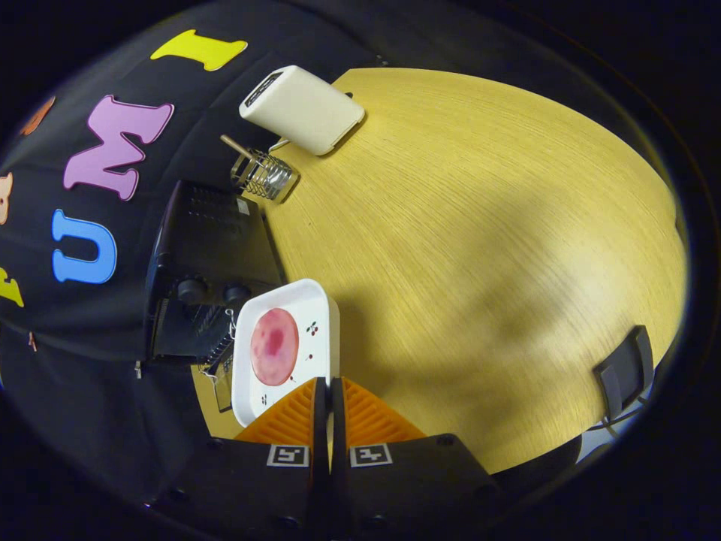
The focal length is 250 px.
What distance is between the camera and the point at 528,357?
154mm

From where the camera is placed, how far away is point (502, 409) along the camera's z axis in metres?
0.152

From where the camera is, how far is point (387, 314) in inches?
9.77

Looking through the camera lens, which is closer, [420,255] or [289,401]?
[289,401]

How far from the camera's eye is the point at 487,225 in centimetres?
20.0

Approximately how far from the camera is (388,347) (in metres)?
0.238

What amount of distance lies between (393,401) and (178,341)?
18.43 inches

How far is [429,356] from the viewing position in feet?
0.688

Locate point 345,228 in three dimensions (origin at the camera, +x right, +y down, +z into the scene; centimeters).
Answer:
(-1.9, -6.1, 30.9)

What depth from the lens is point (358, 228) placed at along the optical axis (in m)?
0.295

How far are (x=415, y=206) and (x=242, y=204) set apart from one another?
1.077 feet

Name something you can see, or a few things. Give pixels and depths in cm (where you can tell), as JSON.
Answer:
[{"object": "round wooden table", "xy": [484, 225], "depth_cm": 20.1}, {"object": "white toaster", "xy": [302, 109], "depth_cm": 25.7}, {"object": "white square plate", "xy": [311, 304]}, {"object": "wire holder", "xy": [263, 173]}, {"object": "black toaster oven", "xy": [213, 234], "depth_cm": 29.9}]

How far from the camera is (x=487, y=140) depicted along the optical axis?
0.203 metres

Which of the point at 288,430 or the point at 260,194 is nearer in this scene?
the point at 288,430

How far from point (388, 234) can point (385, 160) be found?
0.391ft

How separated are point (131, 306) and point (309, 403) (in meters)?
1.088

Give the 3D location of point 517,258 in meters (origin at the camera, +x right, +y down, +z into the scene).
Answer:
(0.133, -0.013, 0.178)
